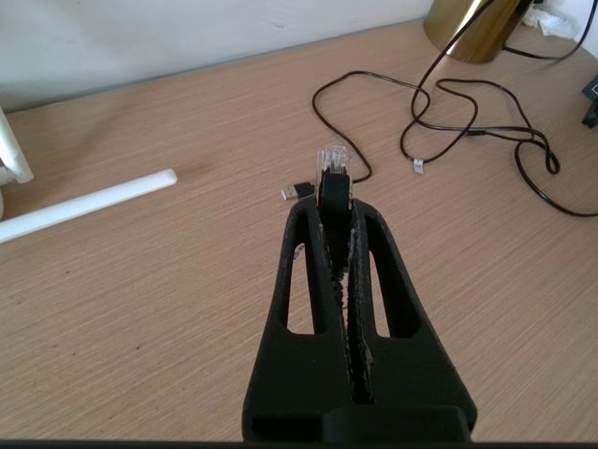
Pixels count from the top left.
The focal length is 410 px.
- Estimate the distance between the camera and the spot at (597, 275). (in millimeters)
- ~410 millimeters
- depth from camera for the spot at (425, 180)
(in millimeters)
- ~431 millimeters
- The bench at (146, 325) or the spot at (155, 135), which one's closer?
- the bench at (146, 325)
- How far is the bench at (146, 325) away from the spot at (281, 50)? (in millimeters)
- ~360 millimeters
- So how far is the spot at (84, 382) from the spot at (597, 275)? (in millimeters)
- ~467 millimeters
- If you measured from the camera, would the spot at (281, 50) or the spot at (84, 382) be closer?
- the spot at (84, 382)
